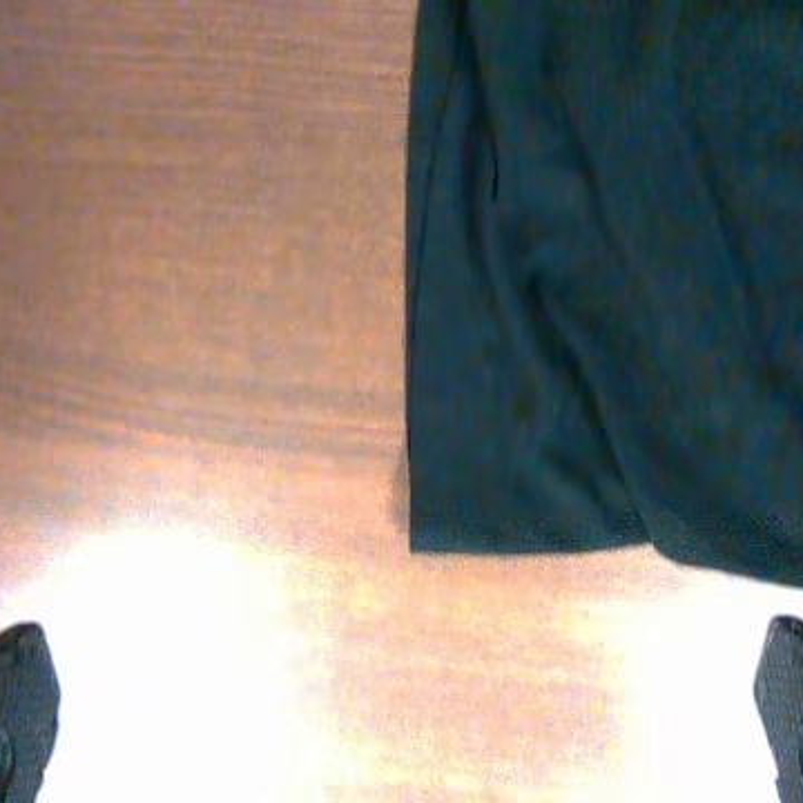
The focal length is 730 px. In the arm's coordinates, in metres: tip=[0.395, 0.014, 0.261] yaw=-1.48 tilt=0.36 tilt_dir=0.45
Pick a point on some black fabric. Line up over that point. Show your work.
Black fabric: at (763, 204)
Going straight down, the gripper lands at: (481, 408)
Error right in the image ≈ 0.127 m
Error up in the image ≈ 0.097 m
Image right, in the arm's axes = (cos(yaw), sin(yaw)) = (cos(-1.48), sin(-1.48)) = (0.091, -0.996)
Image up, in the arm's axes = (-sin(yaw), cos(yaw)) = (0.996, 0.091)
Move = error right * image right + error up * image up = 0.127 * (0.091, -0.996) + 0.097 * (0.996, 0.091) = (0.108, -0.118) m
Goal = tip + move = (0.395, 0.014) + (0.108, -0.118) = (0.503, -0.104) m
Length of the move = sqrt(0.108^2 + (-0.118)^2) = 0.160 m
Lined up already (within 0.02 m)? 0.160 >= 0.02, so no
